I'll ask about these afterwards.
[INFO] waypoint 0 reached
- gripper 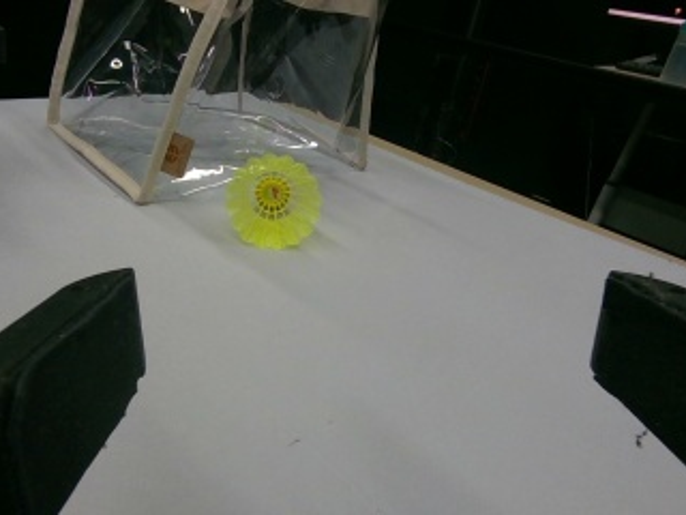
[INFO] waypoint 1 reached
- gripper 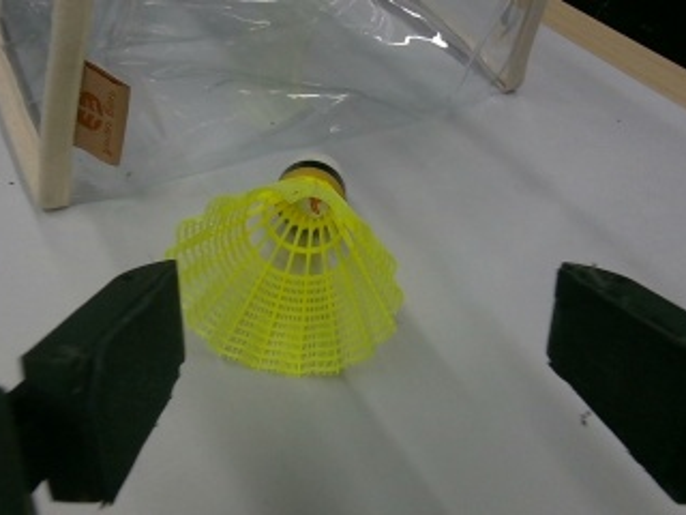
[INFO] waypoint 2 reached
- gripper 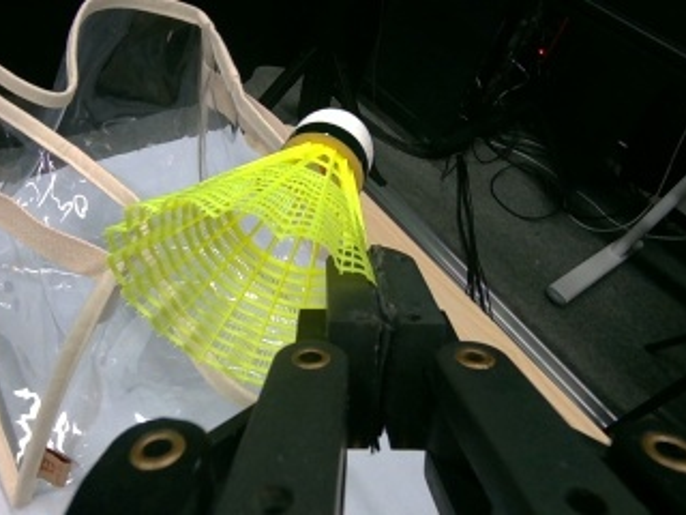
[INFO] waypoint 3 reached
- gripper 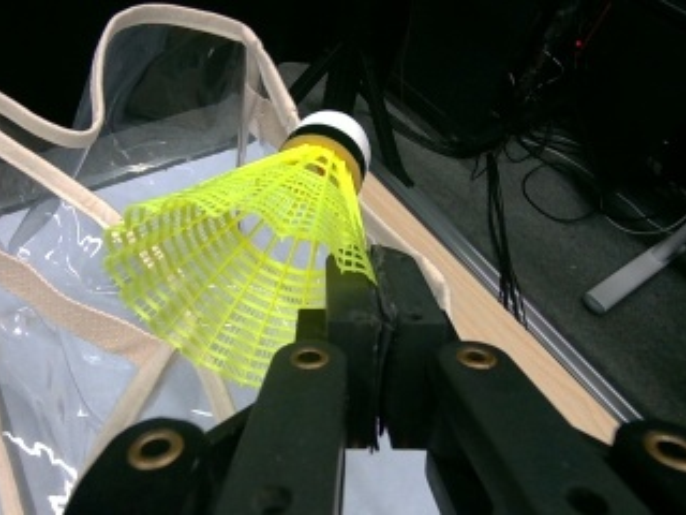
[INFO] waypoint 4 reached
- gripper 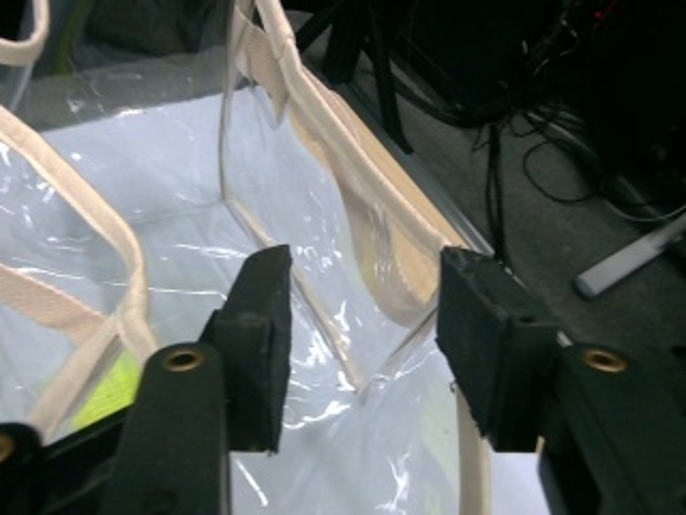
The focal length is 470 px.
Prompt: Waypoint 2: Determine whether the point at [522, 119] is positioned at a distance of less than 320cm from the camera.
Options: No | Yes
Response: Yes

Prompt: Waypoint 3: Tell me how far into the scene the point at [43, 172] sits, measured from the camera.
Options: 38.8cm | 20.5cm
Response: 20.5cm

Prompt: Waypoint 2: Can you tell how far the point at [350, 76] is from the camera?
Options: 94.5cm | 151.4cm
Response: 151.4cm

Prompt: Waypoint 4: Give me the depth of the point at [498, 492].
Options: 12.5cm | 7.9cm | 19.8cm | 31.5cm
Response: 31.5cm

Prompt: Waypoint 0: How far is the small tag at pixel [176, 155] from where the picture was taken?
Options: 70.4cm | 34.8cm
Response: 34.8cm

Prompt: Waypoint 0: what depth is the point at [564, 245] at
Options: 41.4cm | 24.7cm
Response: 41.4cm

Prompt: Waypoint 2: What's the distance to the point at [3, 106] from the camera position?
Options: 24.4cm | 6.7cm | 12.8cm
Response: 24.4cm

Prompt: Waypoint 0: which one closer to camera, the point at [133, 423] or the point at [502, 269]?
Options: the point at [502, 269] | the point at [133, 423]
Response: the point at [133, 423]

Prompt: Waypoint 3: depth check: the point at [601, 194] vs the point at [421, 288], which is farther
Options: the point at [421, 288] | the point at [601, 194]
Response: the point at [601, 194]

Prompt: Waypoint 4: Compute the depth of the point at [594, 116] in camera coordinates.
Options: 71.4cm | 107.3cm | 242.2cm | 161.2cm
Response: 161.2cm

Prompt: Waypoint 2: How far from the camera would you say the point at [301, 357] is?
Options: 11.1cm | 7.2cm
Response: 7.2cm

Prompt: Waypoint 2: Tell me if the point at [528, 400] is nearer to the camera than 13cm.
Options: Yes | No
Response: Yes

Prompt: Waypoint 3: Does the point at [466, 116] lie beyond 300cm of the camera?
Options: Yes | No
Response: No

